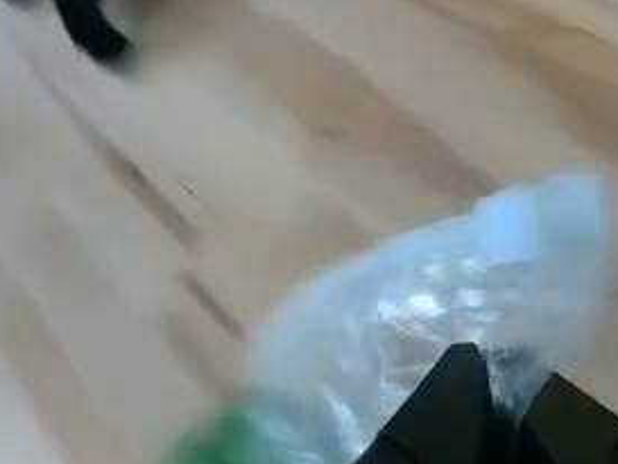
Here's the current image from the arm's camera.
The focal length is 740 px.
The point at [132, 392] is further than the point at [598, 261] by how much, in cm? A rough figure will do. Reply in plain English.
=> Close to 12 cm.
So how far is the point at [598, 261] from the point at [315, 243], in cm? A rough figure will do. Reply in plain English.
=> Roughly 11 cm.
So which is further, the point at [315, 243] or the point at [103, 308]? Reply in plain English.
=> The farther one is the point at [103, 308].
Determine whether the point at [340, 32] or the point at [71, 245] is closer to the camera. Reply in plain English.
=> The point at [340, 32] is closer to the camera.
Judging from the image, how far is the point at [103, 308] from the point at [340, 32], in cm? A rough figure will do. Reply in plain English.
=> It comes to 16 cm.
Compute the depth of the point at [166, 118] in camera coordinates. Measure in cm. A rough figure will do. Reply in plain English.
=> Close to 34 cm.
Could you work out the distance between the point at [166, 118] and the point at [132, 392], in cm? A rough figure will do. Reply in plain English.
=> 12 cm or so.
